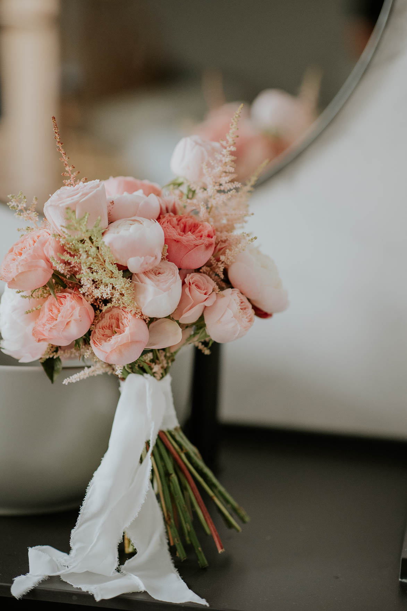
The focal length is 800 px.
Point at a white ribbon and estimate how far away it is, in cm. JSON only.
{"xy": [121, 511], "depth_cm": 84.7}
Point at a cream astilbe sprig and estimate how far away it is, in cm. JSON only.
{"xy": [96, 266], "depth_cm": 76.6}
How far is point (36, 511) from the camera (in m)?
0.94
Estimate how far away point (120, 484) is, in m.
0.85
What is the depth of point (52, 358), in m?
0.87
